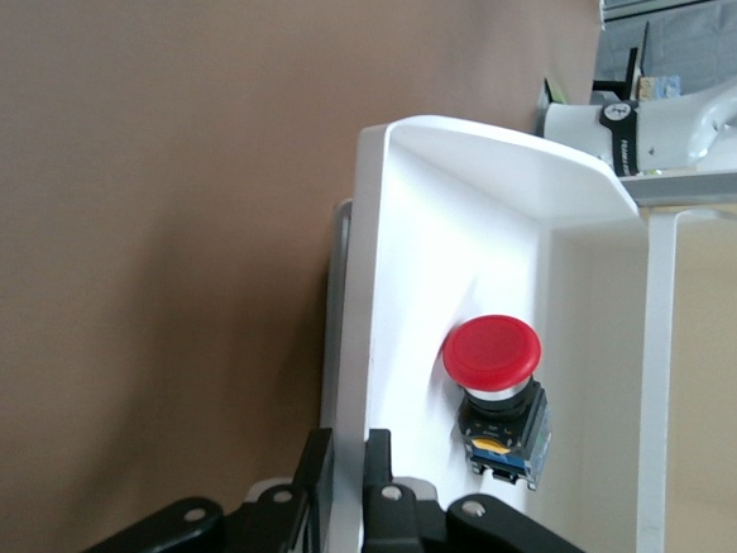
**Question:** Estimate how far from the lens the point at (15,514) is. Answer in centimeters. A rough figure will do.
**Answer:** 21 cm

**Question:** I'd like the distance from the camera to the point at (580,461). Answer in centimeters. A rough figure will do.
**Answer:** 31 cm

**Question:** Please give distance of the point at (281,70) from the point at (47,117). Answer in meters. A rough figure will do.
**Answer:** 0.15 m

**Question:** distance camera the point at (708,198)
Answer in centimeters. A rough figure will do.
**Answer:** 24 cm

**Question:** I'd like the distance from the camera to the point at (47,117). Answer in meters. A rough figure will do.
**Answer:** 0.21 m

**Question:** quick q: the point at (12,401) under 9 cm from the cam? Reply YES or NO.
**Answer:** NO

